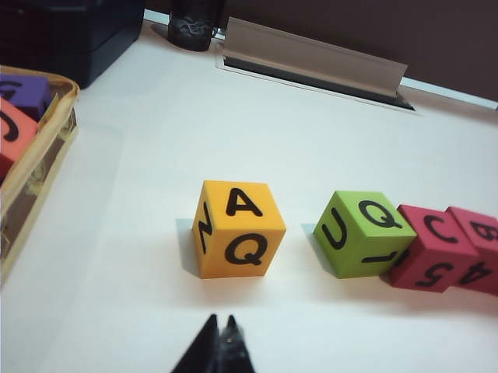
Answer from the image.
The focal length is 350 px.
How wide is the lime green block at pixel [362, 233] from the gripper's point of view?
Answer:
0.07 meters
